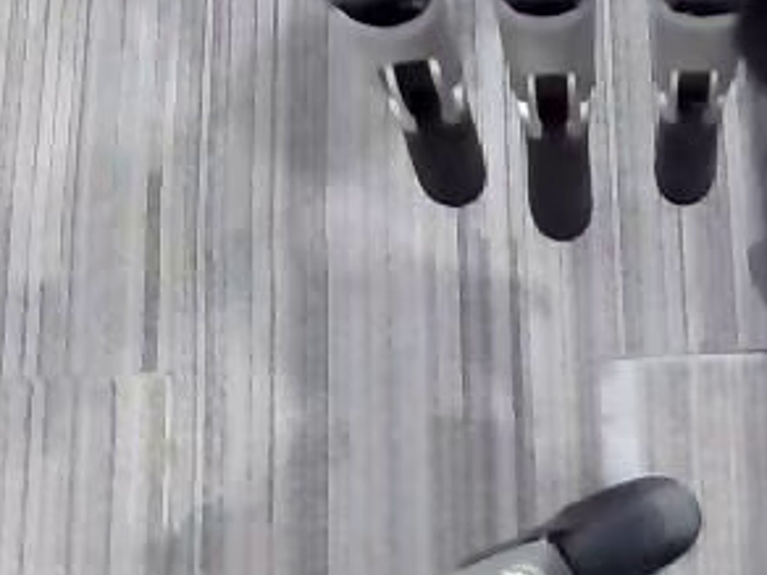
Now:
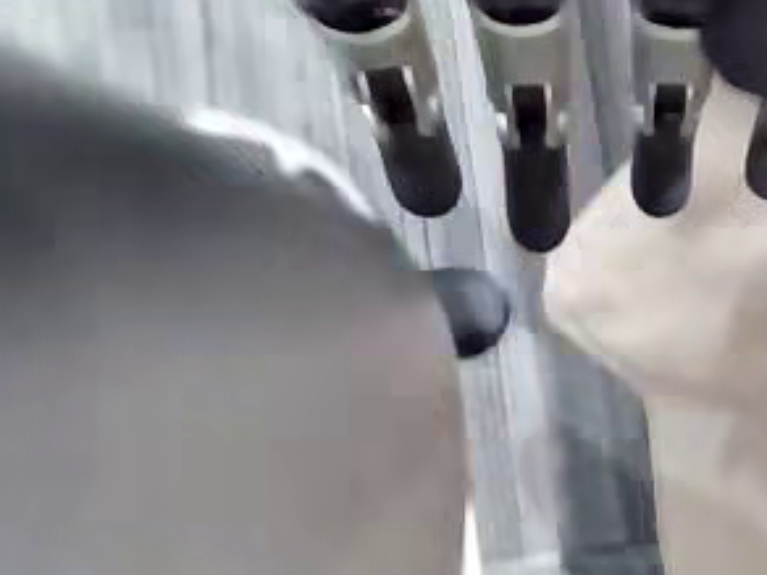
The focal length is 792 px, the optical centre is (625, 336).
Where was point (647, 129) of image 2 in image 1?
on the gripper
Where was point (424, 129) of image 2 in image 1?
on the gripper
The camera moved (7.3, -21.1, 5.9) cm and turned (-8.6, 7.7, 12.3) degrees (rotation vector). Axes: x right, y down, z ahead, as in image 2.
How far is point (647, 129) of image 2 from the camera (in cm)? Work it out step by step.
Match in image 1: it moves with the camera, so can't triangulate
Estimated depth ≈ 14.6 cm
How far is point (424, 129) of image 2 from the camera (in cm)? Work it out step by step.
Match in image 1: it moves with the camera, so can't triangulate
Estimated depth ≈ 15.3 cm
